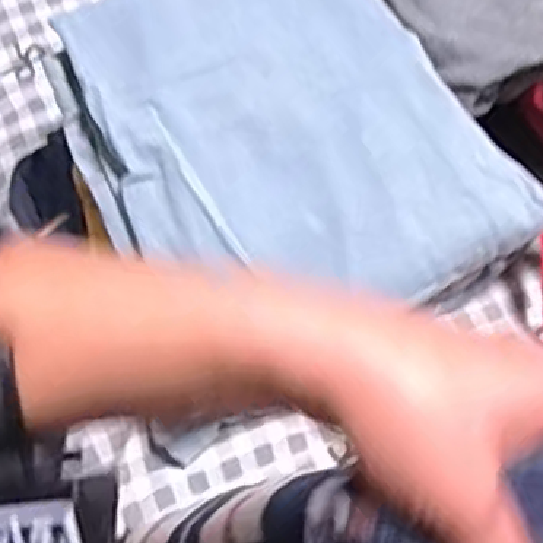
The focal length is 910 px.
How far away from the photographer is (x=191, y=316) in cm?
26.6

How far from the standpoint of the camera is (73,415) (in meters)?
0.27

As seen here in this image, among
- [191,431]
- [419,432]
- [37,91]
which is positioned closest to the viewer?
[419,432]

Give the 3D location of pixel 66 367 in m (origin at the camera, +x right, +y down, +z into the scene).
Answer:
(-0.059, 0.027, 0.263)

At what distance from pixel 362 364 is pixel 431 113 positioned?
0.43 m

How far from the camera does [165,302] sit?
26.7 cm

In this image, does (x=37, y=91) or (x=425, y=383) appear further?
(x=37, y=91)

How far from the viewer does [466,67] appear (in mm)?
705

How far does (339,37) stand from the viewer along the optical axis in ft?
2.14

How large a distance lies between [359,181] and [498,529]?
1.332ft

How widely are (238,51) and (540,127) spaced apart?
0.27m

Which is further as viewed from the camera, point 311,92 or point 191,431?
point 191,431

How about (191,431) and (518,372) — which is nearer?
(518,372)

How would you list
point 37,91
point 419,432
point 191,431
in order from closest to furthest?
point 419,432, point 191,431, point 37,91

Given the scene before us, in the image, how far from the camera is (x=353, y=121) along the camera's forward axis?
648 millimetres

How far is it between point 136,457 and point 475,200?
330 mm

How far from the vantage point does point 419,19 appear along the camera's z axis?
0.74 metres

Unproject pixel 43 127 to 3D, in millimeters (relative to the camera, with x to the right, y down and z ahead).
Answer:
(-206, -130, 815)

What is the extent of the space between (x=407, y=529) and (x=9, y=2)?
730mm

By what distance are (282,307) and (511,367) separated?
0.07m

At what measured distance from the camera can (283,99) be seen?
64.4 centimetres

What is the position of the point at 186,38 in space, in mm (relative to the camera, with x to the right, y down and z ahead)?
(-61, -166, 636)

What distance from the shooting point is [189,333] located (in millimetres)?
264
